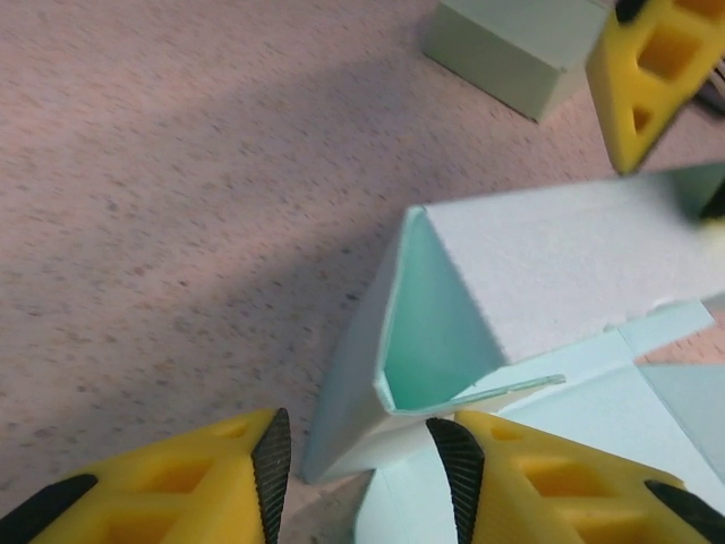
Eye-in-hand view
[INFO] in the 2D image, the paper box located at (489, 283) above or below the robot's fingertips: above
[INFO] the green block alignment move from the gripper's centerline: 10.2 centimeters to the right, then 7.2 centimeters up
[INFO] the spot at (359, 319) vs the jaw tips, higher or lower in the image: higher
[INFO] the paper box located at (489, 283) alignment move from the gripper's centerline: 2.5 centimeters to the right, then 2.9 centimeters up
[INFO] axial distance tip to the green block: 26.7 centimeters
